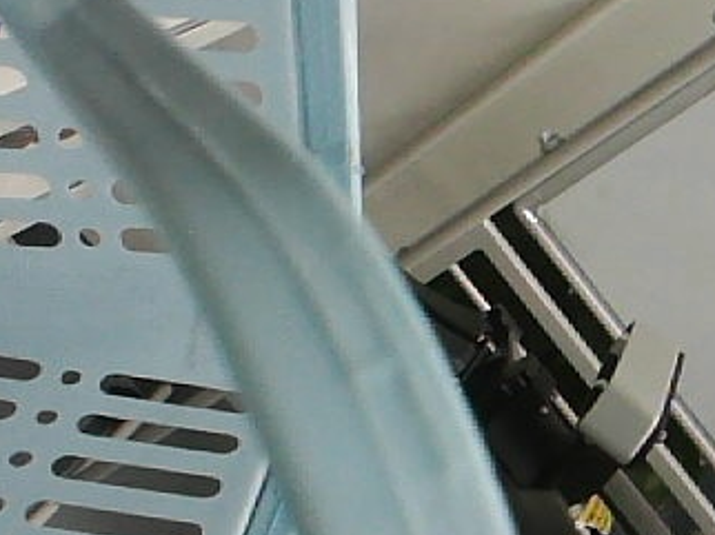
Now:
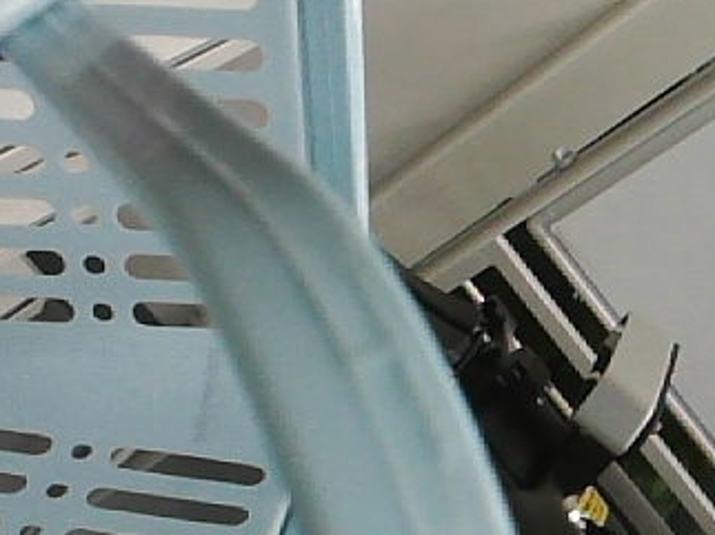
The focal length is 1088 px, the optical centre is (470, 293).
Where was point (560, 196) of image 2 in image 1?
[546, 178]
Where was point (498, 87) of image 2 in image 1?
[489, 76]
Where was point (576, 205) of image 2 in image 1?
[562, 187]
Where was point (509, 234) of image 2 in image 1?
[496, 217]
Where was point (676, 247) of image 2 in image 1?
[662, 230]
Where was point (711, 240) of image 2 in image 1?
[698, 223]
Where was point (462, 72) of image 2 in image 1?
[453, 61]
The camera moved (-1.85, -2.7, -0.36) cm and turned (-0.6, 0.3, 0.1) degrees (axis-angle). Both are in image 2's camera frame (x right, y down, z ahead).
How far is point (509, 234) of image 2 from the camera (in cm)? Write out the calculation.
In image 1: (496, 217)
Lens distortion: small
Corrected for the turn = (496, 217) rotated by (0.6, -0.3, -0.1) degrees = (490, 206)
Shift in y = 206 - 234 = -28 px
Pixels from centre = 206 - 293 = -87 px
Depth = (focal length · move down - pixels from centre · move ahead) / shift = (1088 · (-2.7) - (-87) · (-0.36)) / (-28) = (-2937.6 - 31.32) / (-28) = -2968.92 / (-28) = 106.0 cm
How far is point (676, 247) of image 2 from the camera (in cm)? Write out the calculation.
In image 1: (662, 230)
Lens distortion: small
Corrected for the turn = (662, 230) rotated by (0.6, -0.3, -0.1) degrees = (656, 218)
Shift in y = 218 - 247 = -29 px
Pixels from centre = 218 - 293 = -75 px
Depth = (focal length · move down - pixels from centre · move ahead) / shift = (1088 · (-2.7) - (-75) · (-0.36)) / (-29) = (-2937.6 - 27) / (-29) = -2964.6 / (-29) = 102.2 cm
